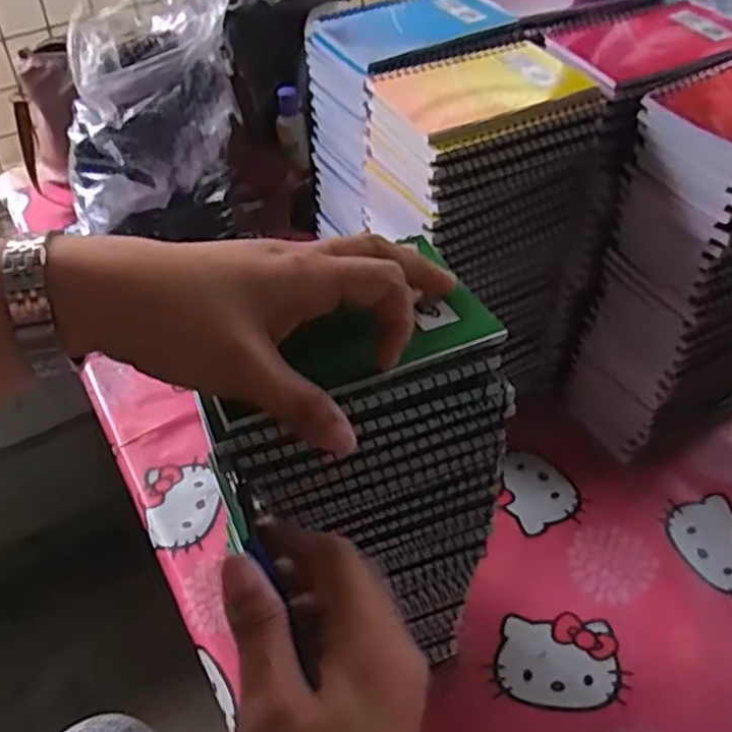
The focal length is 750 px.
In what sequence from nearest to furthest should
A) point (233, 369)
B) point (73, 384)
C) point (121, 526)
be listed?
point (233, 369) < point (73, 384) < point (121, 526)

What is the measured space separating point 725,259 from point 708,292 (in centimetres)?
2.7

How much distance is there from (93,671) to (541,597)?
3.235 ft

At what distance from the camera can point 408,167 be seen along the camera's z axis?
492mm

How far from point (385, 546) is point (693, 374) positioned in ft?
1.068

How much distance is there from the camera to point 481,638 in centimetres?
53.4

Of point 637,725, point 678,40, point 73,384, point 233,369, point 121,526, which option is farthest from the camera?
point 121,526

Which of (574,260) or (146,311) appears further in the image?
(574,260)

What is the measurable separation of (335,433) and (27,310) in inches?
5.01

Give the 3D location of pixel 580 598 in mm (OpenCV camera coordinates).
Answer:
(158, 172, 558)

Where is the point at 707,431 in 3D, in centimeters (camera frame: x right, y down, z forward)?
(29.2, 5.7, 66.2)

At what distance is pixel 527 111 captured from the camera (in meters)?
0.496

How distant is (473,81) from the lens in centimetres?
52.6

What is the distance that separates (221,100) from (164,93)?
8.5 centimetres

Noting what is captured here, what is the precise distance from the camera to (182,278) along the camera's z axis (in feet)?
0.908

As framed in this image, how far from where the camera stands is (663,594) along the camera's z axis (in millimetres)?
558

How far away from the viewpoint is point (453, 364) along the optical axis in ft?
1.104

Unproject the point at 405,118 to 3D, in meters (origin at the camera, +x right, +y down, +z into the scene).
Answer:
(0.025, -0.160, 0.497)

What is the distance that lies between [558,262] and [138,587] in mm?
1008

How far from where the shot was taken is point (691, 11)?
1.938ft

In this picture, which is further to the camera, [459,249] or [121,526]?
[121,526]

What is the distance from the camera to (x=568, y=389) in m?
0.682

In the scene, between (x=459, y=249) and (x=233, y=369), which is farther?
(x=459, y=249)
